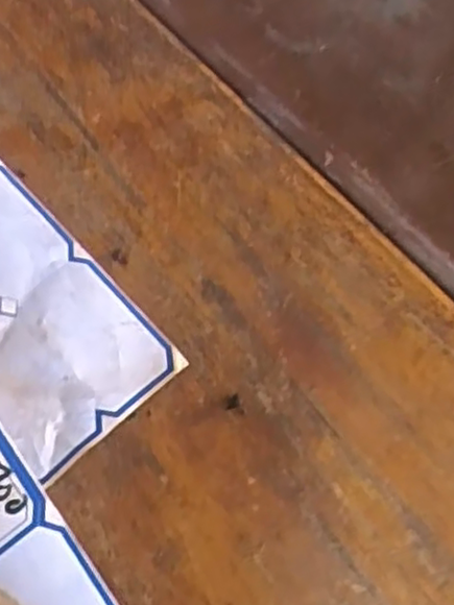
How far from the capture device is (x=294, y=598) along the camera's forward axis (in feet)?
0.897

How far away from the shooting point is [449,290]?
32.7 centimetres

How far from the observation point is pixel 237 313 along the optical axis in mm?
313

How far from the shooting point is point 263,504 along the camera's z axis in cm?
28.5

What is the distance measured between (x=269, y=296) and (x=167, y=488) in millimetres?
90

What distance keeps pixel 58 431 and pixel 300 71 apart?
215mm

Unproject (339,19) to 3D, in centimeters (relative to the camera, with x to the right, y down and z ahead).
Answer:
(6.2, -15.6, 38.7)

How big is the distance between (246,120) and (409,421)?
0.521 feet

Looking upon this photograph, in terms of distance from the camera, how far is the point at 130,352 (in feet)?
0.991

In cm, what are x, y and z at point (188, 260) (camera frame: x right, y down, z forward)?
(-1.7, -1.9, 32.1)

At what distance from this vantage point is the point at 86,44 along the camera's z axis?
362 mm

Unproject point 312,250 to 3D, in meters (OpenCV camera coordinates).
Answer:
(0.038, -0.023, 0.325)

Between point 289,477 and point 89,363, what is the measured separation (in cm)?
9.1

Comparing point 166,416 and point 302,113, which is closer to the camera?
point 166,416

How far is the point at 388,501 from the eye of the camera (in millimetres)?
290

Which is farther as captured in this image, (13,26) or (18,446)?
(13,26)

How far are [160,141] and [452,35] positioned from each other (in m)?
0.175

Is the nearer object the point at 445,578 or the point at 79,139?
the point at 445,578

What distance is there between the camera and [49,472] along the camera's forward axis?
11.04 inches

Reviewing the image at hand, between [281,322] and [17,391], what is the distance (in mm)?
113

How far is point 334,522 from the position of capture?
28.5 cm
